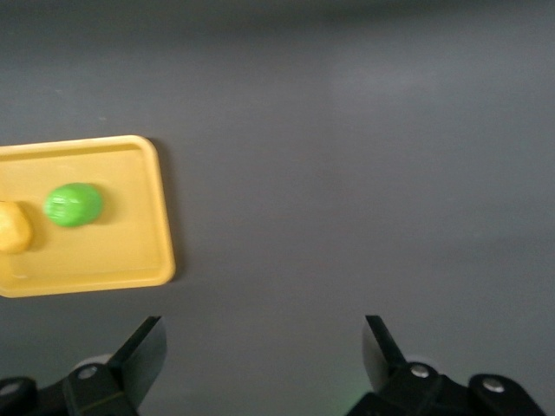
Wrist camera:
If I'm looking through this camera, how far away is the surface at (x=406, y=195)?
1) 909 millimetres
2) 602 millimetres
2)
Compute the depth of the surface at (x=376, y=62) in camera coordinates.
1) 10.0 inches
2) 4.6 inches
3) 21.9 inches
3)
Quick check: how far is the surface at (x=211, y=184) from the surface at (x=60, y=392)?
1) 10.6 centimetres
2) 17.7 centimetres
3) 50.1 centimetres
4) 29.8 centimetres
3)
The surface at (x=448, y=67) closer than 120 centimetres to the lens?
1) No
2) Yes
2)
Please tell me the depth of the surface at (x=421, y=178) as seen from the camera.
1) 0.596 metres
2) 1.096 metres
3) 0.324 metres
1)
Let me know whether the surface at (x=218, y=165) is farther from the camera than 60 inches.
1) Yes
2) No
2)
